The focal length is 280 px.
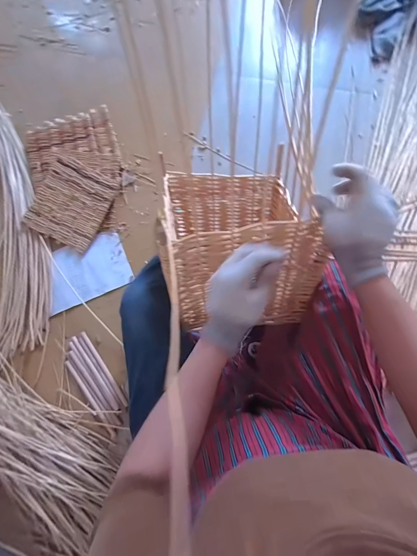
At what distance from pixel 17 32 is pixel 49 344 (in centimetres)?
136.7

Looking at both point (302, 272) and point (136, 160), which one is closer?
point (302, 272)

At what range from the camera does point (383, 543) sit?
17.7 centimetres

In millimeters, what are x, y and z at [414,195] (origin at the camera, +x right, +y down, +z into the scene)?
(702, -283, 949)

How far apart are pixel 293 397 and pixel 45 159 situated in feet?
3.693

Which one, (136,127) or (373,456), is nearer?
(373,456)

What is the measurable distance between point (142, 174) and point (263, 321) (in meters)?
0.753

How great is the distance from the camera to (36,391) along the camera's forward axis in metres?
0.852

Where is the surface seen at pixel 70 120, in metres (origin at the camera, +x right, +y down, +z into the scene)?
(-0.537, -0.614, 1.084)

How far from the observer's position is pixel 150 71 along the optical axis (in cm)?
114.2

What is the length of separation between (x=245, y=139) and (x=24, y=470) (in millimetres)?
1310

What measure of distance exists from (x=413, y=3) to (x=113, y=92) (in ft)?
4.015

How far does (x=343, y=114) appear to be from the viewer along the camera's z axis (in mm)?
1064

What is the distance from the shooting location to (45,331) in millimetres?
908

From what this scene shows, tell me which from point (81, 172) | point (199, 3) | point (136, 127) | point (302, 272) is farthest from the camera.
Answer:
point (199, 3)

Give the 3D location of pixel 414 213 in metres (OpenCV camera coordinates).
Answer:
(0.686, -0.214, 0.929)

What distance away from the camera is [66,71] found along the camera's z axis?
3.847ft

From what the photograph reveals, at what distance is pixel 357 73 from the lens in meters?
1.123

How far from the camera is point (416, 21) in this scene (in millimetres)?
1082

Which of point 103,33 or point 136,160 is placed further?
point 103,33

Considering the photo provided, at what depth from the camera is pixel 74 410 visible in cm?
85.0

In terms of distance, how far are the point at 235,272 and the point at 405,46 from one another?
137.5 cm

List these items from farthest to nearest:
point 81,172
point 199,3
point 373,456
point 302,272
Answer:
1. point 199,3
2. point 81,172
3. point 302,272
4. point 373,456
